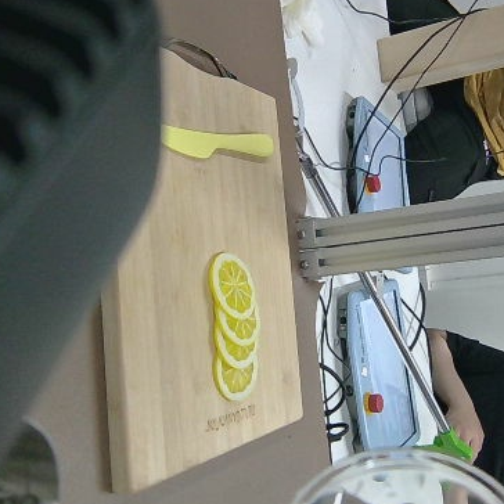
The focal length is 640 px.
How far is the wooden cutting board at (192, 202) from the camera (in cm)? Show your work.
Actual size: about 32.4 cm
Edge pixels: (185, 61), (207, 459)
Size in pixels = sqrt((207 - 185)^2 + (459 - 61)^2) = 399 px
Distance = focal length * actual size / size in pixels = 640 * 32.4 / 399 = 52.0 cm
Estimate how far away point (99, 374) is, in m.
0.436
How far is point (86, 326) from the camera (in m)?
0.432
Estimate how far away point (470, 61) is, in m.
1.273
